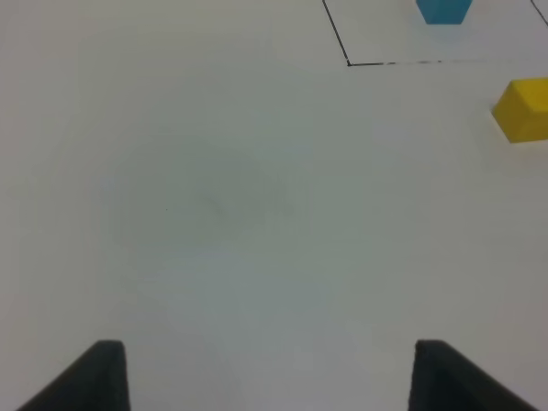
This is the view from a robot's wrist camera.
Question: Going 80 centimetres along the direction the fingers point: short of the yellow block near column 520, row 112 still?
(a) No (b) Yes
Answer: a

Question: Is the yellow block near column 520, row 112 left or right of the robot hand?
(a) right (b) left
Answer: a

